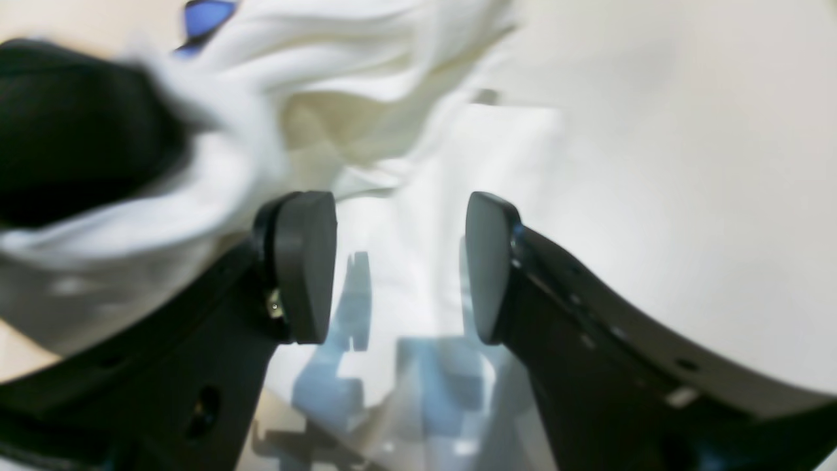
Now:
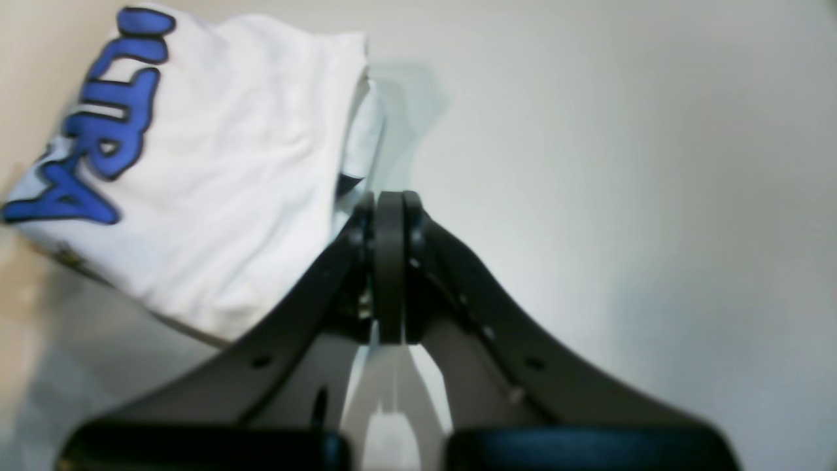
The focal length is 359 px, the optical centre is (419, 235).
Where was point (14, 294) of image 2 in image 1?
hidden
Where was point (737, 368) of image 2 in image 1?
out of view
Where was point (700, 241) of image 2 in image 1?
out of view
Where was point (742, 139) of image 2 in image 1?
out of view
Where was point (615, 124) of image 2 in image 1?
out of view
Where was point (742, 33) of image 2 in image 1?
out of view
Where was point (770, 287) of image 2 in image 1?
out of view
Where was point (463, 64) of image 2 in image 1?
[686, 56]
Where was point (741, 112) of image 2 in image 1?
out of view
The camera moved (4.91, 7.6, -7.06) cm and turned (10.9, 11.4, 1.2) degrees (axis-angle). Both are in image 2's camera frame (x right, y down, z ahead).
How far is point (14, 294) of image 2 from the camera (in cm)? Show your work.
Same point in image 1: hidden, so can't triangulate
Depth by eye ≈ 21.2 cm
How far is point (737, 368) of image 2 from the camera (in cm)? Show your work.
Same point in image 1: out of view, so can't triangulate
Depth by eye ≈ 18.3 cm
